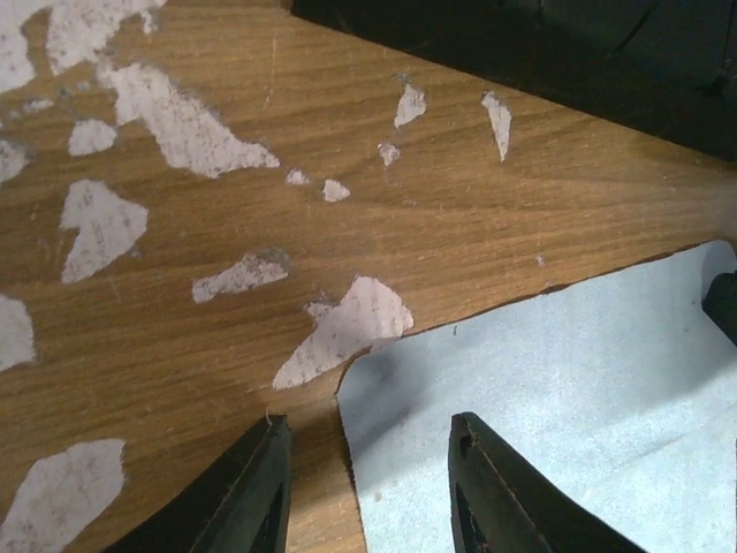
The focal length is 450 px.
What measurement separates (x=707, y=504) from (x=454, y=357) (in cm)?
12.7

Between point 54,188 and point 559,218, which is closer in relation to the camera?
point 54,188

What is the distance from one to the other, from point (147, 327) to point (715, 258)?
0.544 feet

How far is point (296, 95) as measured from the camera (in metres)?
0.089

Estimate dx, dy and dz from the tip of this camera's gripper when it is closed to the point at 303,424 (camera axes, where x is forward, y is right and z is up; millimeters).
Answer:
(4, -15, 3)

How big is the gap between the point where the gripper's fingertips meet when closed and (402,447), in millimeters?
17

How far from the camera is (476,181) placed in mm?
107

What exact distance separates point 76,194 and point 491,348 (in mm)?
96

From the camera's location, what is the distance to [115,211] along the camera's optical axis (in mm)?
80

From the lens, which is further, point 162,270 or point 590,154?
point 590,154

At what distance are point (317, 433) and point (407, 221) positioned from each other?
5.1cm

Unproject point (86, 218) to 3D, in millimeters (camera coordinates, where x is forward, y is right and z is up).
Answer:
(79, -49, 11)

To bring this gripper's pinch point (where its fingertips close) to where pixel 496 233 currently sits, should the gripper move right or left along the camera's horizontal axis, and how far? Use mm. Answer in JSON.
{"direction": "right", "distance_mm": 31}

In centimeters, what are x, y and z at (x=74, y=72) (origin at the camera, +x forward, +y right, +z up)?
(7.5, -4.9, 3.5)

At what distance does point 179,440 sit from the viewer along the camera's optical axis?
8.9 centimetres

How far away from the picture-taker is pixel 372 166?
97 mm

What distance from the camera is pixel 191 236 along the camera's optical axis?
0.085m

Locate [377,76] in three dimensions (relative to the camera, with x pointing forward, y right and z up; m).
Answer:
(0.095, 0.002, 0.043)

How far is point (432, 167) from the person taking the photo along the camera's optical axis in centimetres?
10.2

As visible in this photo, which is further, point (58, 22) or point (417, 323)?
point (417, 323)

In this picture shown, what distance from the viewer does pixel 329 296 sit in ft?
0.319

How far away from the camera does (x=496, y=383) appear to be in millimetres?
117

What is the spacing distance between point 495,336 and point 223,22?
0.092 m

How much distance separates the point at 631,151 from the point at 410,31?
7.7cm

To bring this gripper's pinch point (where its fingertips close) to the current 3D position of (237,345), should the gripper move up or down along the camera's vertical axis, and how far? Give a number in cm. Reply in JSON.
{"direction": "up", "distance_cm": 2.1}
